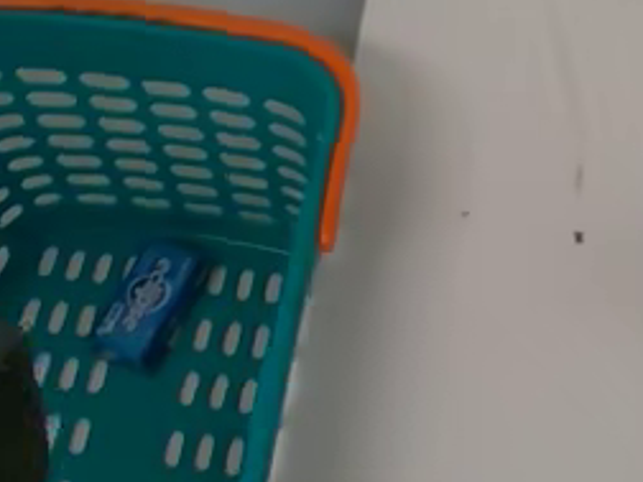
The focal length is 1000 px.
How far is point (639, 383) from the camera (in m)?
0.465
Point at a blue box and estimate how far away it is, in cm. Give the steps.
Position in the image: (156, 307)
Opposite edges: (119, 361), (179, 248)
Apparent size = √((179 − 119)² + (361 − 248)²) = 128 px
True size ≈ 7.8 cm
Distance from the camera = focal length × true size ÷ apparent size = 1000 × 7.8 ÷ 128 = 60.9 cm
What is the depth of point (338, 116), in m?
0.457
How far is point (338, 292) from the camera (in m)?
0.481
